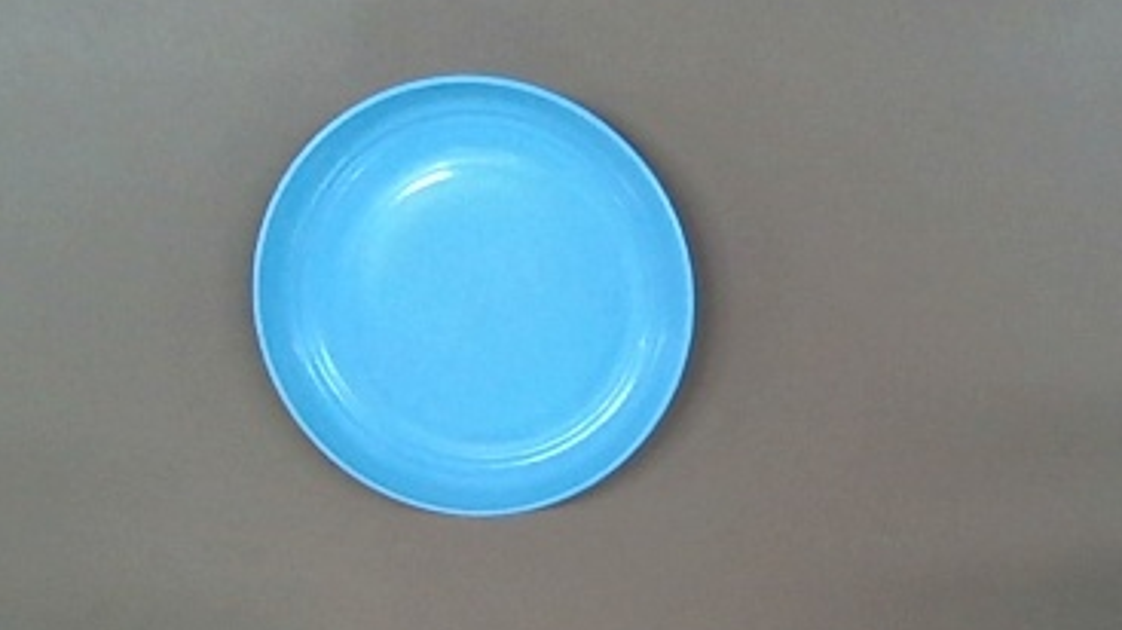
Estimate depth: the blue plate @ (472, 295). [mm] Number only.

551

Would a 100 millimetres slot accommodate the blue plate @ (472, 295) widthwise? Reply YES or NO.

NO

